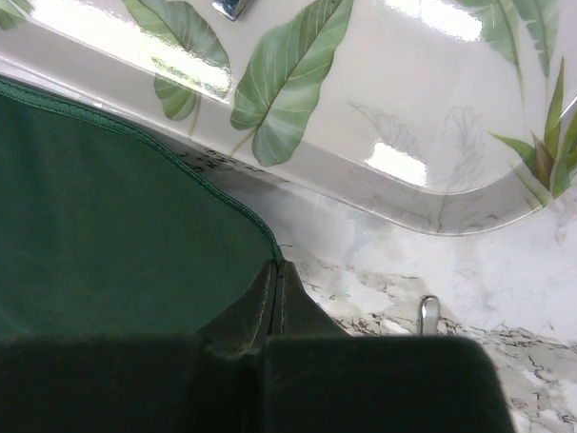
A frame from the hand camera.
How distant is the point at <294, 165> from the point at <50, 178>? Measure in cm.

12.7 centimetres

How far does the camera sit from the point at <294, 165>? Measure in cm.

14.8 centimetres

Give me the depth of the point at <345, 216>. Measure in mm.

176 millimetres

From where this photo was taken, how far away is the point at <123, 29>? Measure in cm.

13.8 centimetres

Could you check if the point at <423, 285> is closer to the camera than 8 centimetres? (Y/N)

N

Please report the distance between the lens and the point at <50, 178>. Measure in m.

0.187 metres

